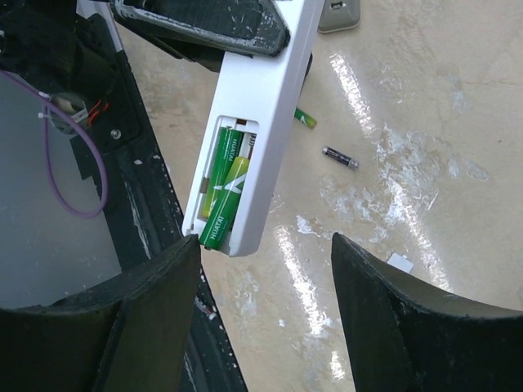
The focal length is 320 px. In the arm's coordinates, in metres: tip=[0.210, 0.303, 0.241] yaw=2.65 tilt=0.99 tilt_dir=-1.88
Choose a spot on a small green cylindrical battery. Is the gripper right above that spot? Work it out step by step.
Small green cylindrical battery: pixel (216, 228)
Going straight down, the gripper lands at: (264, 239)
Offset right in the picture: about -0.017 m
Offset up in the picture: about 0.004 m
Picture right, in the arm's axes = (cos(yaw), sin(yaw)) = (cos(2.65), sin(2.65)) = (-0.882, 0.472)
Picture up, in the arm's axes = (-sin(yaw), cos(yaw)) = (-0.472, -0.882)
Move = offset right * picture right + offset up * picture up = -0.017 * (-0.882, 0.472) + 0.004 * (-0.472, -0.882) = (0.013, -0.012) m
New position = tip + move = (0.210, 0.303) + (0.013, -0.012) = (0.223, 0.291) m
Length of the move = sqrt(0.013^2 + (-0.012)^2) = 0.018 m
Lined up (within 0.02 m)? 0.018 < 0.02, so yes
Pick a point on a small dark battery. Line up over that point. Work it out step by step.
Small dark battery: pixel (341, 158)
Going straight down, the gripper lands at: (264, 239)
Offset right in the picture: about 0.027 m
Offset up in the picture: about 0.083 m
Picture right, in the arm's axes = (cos(yaw), sin(yaw)) = (cos(2.65), sin(2.65)) = (-0.882, 0.472)
Picture up, in the arm's axes = (-sin(yaw), cos(yaw)) = (-0.472, -0.882)
Move = offset right * picture right + offset up * picture up = 0.027 * (-0.882, 0.472) + 0.083 * (-0.472, -0.882) = (-0.063, -0.060) m
New position = tip + move = (0.210, 0.303) + (-0.063, -0.060) = (0.147, 0.243) m
Length of the move = sqrt((-0.063)^2 + (-0.060)^2) = 0.087 m
Lined up to begin with (within 0.02 m)? 0.087 >= 0.02, so no
